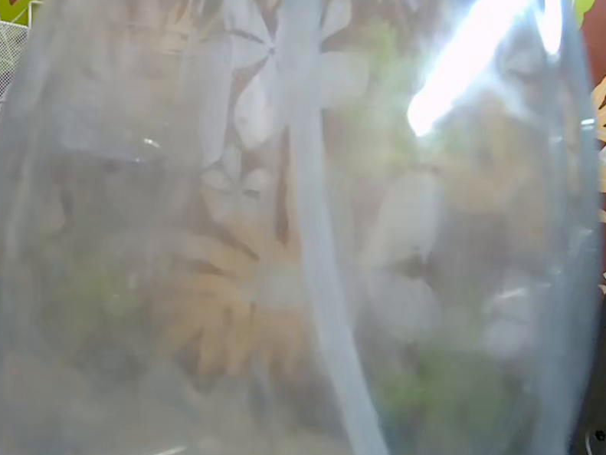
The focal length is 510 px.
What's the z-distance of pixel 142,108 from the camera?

8.2 centimeters

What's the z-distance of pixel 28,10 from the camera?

60.2 centimeters

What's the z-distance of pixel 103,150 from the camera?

8.1 centimeters

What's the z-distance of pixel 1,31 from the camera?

58.6 centimeters

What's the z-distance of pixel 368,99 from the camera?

8.4 centimeters

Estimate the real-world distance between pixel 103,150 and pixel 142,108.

0.9 centimeters

